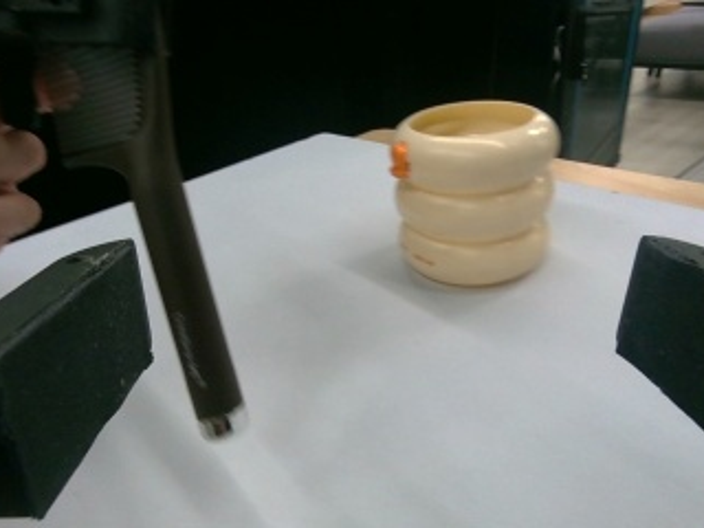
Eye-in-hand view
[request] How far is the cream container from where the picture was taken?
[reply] 10.8 inches
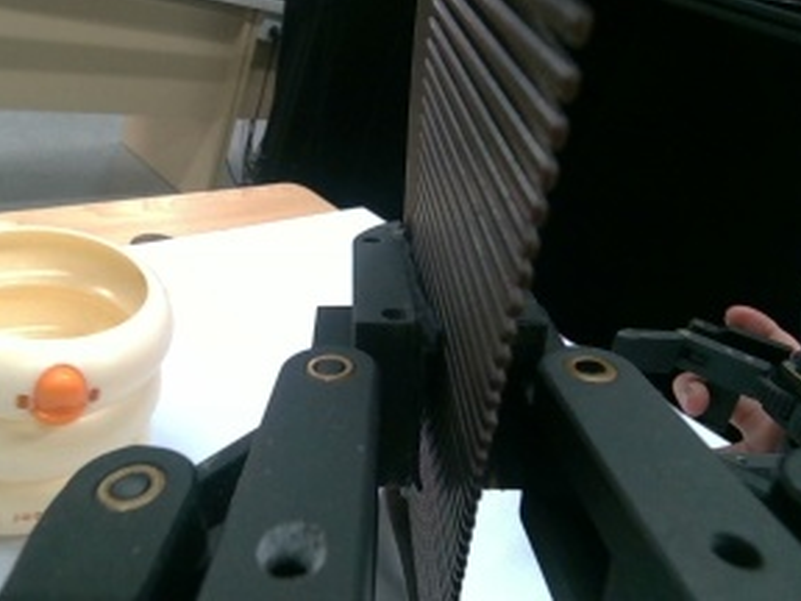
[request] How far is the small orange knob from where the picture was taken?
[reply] 8.2 inches
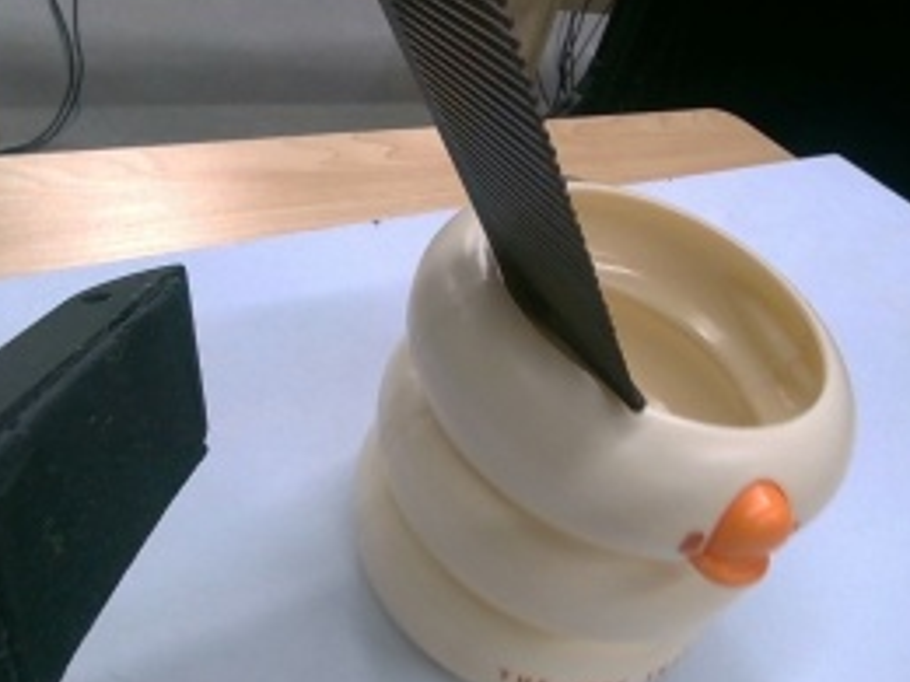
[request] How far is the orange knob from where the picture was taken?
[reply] 5.3 inches
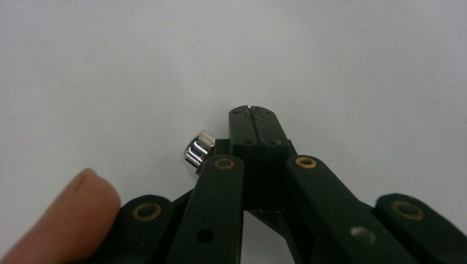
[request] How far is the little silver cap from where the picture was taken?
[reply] 4.9 inches
